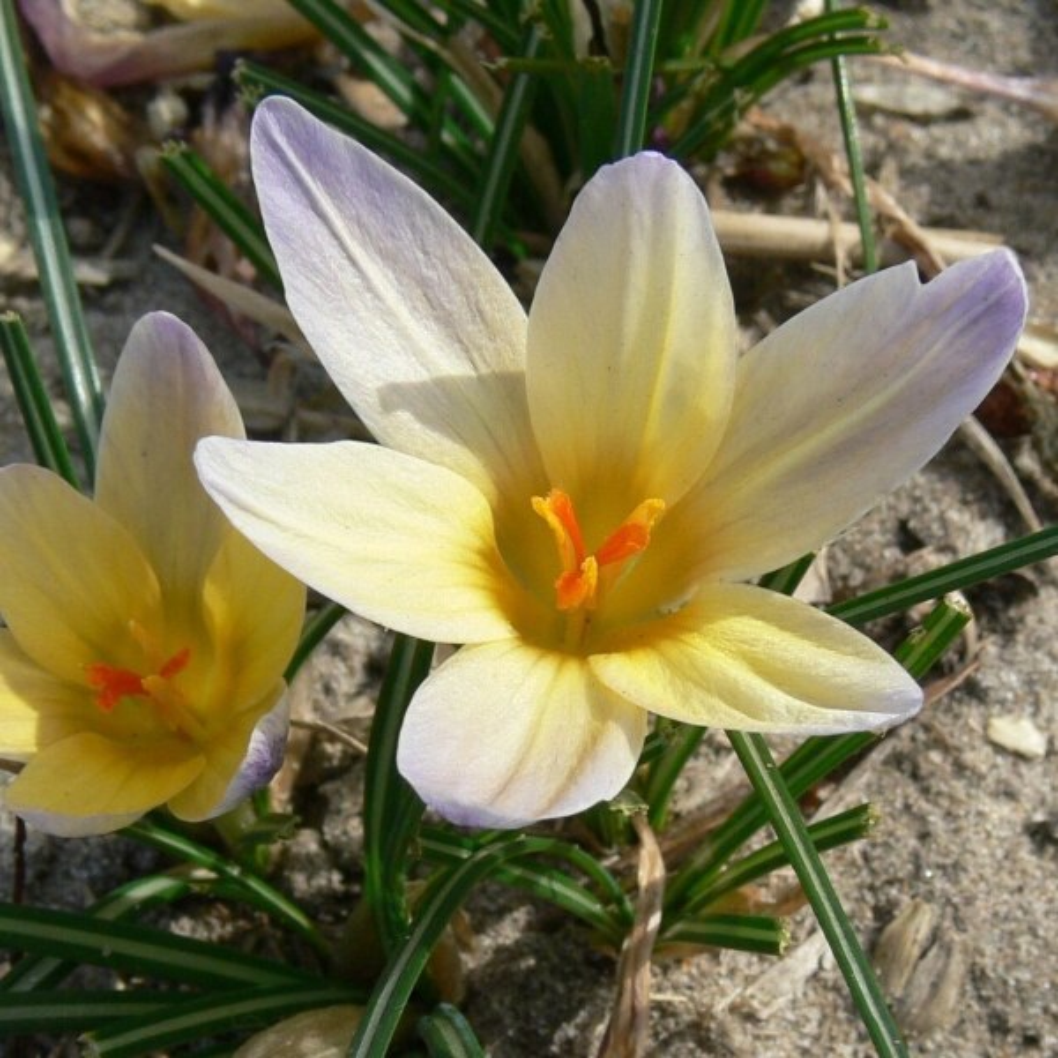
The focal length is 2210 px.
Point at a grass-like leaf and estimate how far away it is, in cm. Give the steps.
Location: (392, 794)
Edges: (385, 949), (402, 635)
Size in pixels = sqrt((402 - 385)^2 + (949 - 635)^2) = 314 px
Real size ≈ 2.8 cm
Distance = focal length * real size / size in pixels = 2210 * 2.8 / 314 = 19.7 cm
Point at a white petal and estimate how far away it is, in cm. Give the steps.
Location: (397, 300)
Edges: (263, 103), (528, 494)
Size in pixels = sqrt((528 - 263)^2 + (494 - 103)^2) = 472 px
Real size ≈ 3.9 cm
Distance = focal length * real size / size in pixels = 2210 * 3.9 / 472 = 18.3 cm
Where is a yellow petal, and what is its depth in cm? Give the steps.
Location: (632, 341)
Edges: (618, 517), (646, 154)
Size in pixels = sqrt((646 - 618)^2 + (517 - 154)^2) = 364 px
Real size ≈ 3.1 cm
Distance = focal length * real size / size in pixels = 2210 * 3.1 / 364 = 18.8 cm
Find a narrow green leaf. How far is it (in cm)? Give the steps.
Location: (810, 762)
Edges: (665, 903), (965, 607)
Size in pixels = sqrt((965 - 665)^2 + (903 - 607)^2) = 421 px
Real size ≈ 3.8 cm
Distance = focal length * real size / size in pixels = 2210 * 3.8 / 421 = 19.9 cm
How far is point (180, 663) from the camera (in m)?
0.19
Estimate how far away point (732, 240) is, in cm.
26.4
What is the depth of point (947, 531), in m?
0.25
